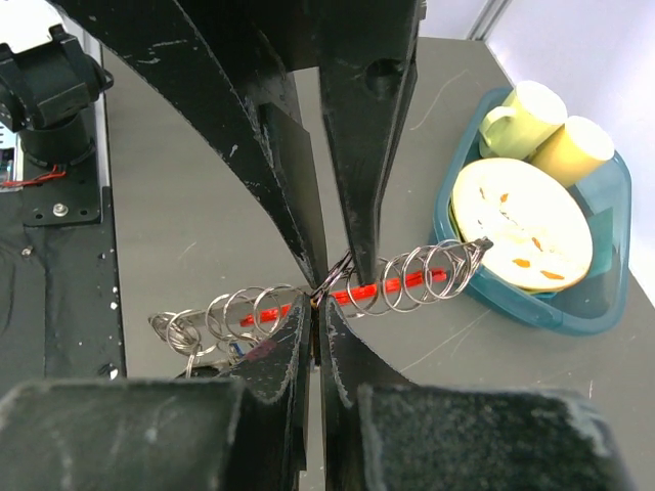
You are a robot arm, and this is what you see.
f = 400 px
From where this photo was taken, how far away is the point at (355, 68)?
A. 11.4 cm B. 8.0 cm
B. 8.0 cm

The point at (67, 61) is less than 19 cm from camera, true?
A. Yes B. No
B. No

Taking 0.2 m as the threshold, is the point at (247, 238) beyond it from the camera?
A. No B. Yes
B. Yes

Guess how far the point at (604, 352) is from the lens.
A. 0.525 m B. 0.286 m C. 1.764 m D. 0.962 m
A. 0.525 m

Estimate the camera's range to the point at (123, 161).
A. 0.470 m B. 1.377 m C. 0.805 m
A. 0.470 m

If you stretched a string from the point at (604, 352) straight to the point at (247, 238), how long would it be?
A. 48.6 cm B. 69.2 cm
A. 48.6 cm

